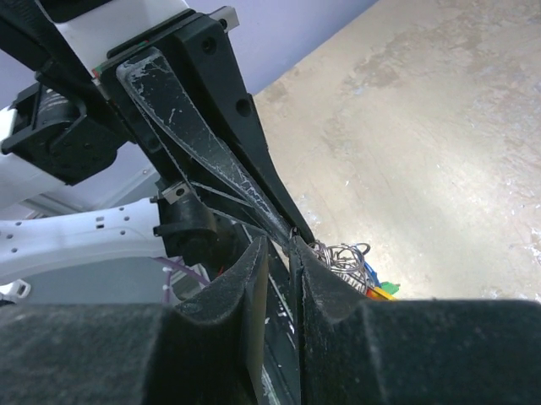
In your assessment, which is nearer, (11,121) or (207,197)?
(207,197)

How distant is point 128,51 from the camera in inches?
5.77

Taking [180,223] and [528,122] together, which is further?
[528,122]

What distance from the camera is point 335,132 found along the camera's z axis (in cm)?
54.2

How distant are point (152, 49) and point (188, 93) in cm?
2.4

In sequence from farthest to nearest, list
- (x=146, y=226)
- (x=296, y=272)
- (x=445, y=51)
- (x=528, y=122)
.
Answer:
1. (x=445, y=51)
2. (x=528, y=122)
3. (x=146, y=226)
4. (x=296, y=272)

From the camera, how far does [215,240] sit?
42.5cm

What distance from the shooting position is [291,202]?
0.575 ft

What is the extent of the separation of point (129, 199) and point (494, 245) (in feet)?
2.086

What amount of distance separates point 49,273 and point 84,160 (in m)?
0.564

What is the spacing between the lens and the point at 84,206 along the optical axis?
2.281 ft

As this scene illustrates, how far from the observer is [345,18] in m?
0.650

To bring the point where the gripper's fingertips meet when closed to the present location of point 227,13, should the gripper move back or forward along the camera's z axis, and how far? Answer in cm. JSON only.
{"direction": "forward", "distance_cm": 2.0}

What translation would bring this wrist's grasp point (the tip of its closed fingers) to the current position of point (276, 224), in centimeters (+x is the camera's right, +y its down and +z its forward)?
(0.2, -0.7, 2.0)

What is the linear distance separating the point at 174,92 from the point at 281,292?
0.364 m

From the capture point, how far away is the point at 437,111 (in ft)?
1.582

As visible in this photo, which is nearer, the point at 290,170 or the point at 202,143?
the point at 202,143

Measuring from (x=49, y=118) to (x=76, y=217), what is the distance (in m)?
0.183

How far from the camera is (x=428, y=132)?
0.475m

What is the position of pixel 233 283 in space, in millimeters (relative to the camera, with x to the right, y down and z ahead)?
(-12, 21, 91)

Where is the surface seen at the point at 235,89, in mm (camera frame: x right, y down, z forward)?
(-20, -59, 164)

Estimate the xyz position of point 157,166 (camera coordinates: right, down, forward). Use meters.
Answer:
(-0.071, -0.024, 0.199)

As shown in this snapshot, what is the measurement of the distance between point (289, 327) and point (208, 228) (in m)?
0.171

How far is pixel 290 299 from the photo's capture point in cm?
45.8

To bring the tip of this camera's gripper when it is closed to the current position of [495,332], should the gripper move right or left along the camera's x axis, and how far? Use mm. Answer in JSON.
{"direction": "right", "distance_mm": 23}

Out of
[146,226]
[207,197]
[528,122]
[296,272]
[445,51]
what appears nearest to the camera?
[296,272]

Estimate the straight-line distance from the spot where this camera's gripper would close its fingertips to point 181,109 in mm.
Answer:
75
